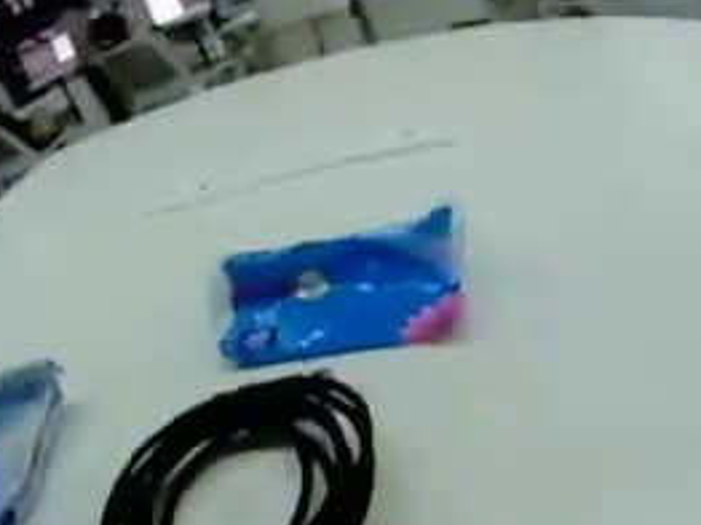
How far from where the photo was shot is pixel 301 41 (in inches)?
108.95

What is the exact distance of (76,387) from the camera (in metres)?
0.306

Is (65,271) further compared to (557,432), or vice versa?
(65,271)

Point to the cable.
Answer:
[242,504]

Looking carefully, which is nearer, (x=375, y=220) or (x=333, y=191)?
(x=375, y=220)

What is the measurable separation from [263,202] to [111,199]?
0.258m

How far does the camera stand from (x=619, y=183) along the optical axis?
36.9 centimetres

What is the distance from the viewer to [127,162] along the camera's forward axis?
771mm

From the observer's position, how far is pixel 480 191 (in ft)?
1.291

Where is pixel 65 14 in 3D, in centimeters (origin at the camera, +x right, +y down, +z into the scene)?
(-159.0, -167.8, 301.7)

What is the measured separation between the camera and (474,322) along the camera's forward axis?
272 mm

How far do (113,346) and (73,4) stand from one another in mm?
3486

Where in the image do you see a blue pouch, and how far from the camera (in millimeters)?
(343, 285), 306 millimeters

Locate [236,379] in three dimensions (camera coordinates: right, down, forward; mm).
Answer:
(-57, 58, 275)

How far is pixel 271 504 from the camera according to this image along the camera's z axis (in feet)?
0.661

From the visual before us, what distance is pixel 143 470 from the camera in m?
0.210

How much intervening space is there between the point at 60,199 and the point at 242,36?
2537 millimetres

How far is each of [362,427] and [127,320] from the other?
23.1 centimetres

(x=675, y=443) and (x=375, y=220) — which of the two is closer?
(x=675, y=443)
